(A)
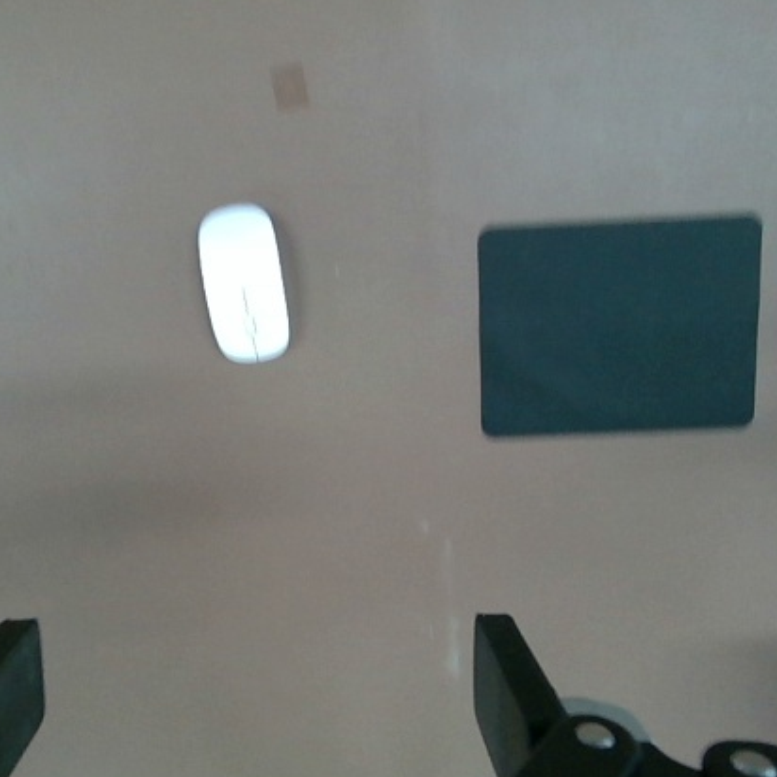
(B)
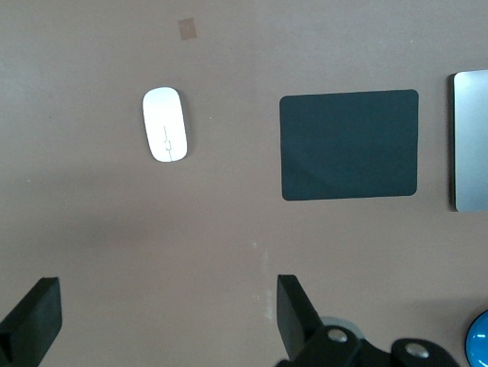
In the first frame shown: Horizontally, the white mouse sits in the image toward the left.
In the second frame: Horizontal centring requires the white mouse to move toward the right.
